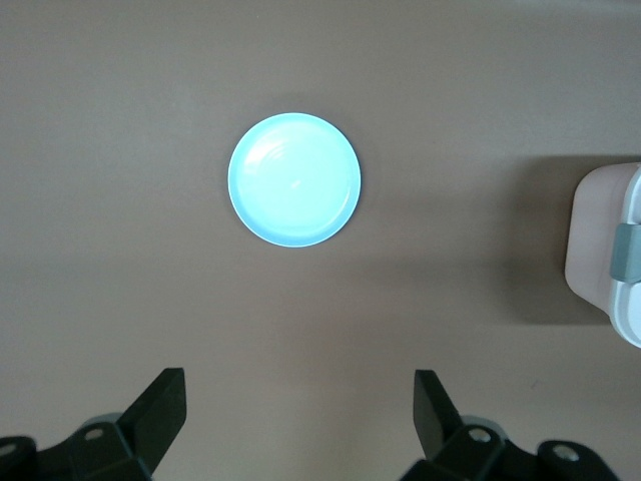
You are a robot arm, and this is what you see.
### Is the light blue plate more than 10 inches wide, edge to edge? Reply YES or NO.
NO

